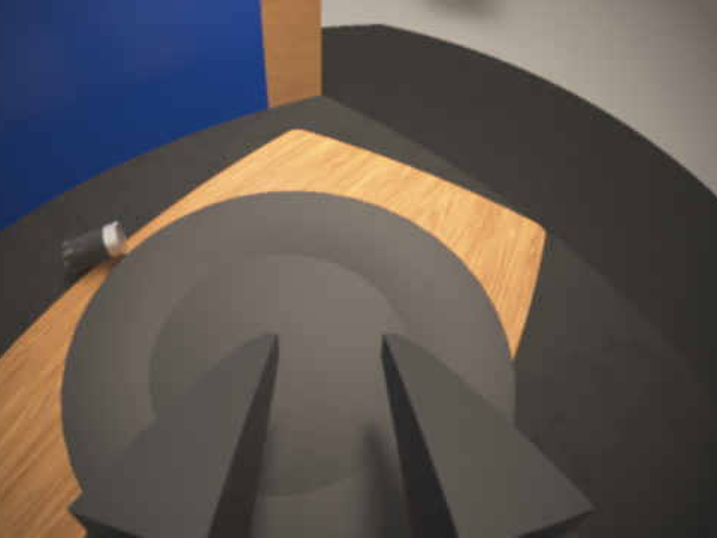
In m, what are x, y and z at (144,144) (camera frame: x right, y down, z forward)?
(-0.370, -0.221, 0.469)

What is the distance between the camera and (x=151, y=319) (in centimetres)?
17.5

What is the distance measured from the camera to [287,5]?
137.9cm

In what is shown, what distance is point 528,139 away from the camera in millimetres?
1863

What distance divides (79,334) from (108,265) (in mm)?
75

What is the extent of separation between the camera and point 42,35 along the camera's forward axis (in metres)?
0.23

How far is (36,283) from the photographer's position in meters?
0.19

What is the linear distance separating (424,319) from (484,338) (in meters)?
0.04

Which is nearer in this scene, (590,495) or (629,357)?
(590,495)

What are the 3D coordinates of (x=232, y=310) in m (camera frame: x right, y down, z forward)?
(-0.075, 0.025, 0.189)

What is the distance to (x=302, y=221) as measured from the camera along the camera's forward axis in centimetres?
23.3

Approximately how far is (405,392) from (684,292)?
1.94 metres

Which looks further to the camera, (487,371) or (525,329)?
(525,329)

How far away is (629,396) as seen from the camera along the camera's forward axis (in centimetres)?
16.8

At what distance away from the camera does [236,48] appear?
0.47 metres

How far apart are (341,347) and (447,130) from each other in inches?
74.06

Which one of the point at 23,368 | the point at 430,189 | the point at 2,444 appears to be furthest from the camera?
the point at 430,189
